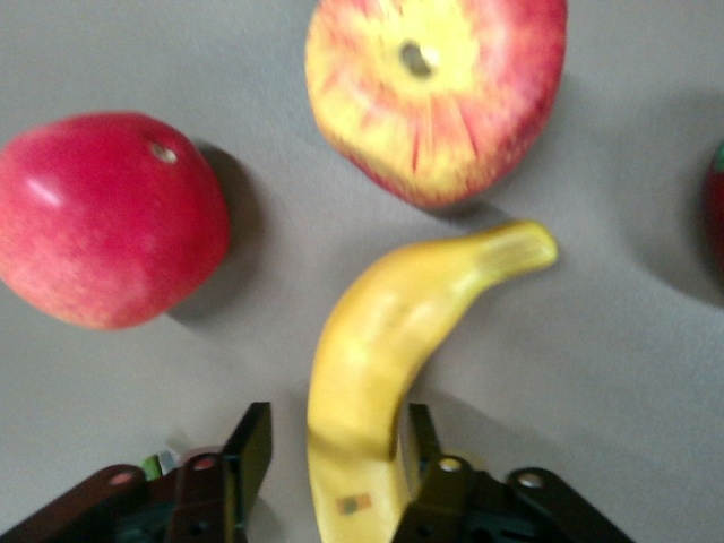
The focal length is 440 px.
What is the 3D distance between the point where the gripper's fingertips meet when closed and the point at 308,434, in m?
0.013

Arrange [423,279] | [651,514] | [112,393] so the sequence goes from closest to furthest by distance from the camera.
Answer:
[423,279] → [651,514] → [112,393]

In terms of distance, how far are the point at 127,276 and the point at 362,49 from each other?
0.099m

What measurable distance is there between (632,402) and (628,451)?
0.064ft

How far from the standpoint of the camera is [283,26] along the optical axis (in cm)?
17.4

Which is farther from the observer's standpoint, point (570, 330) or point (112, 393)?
point (112, 393)

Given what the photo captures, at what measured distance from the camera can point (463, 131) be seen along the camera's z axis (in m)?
0.104

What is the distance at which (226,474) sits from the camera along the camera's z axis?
0.113 metres

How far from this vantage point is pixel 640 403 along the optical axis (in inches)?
6.25

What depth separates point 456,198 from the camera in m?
0.126

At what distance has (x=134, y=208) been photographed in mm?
135

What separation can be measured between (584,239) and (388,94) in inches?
3.69

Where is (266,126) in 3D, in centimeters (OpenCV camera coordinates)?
(-4.1, -6.2, 18.2)

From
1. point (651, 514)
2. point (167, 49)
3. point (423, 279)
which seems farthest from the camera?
point (167, 49)

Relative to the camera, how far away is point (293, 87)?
17.6cm

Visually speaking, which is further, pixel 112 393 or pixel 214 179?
pixel 112 393

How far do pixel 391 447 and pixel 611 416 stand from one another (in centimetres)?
8.3

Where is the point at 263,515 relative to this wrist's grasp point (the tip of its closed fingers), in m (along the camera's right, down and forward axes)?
(-0.039, 0.052, 0.044)

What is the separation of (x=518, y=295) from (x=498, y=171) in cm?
6.3

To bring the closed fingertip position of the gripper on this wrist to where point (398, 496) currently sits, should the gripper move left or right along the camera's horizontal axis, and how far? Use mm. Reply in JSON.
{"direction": "right", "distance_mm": 22}

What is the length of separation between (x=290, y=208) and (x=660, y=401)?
159 mm

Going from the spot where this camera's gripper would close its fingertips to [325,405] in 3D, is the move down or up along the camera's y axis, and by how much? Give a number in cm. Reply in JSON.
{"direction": "up", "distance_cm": 1.8}

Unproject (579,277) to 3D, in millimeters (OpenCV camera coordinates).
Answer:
(78, 0, 159)

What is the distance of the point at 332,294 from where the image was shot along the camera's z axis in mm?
184

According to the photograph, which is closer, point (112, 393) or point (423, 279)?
point (423, 279)

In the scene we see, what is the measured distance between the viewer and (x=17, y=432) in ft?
0.796

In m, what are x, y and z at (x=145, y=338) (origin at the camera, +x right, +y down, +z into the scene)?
(-0.107, 0.030, 0.212)
